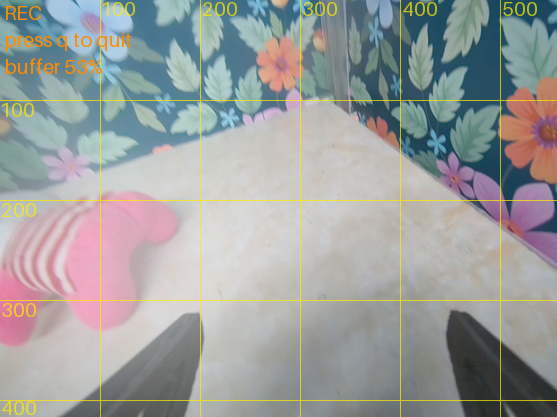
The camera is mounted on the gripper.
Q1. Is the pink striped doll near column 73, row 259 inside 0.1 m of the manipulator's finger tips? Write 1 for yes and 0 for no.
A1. 0

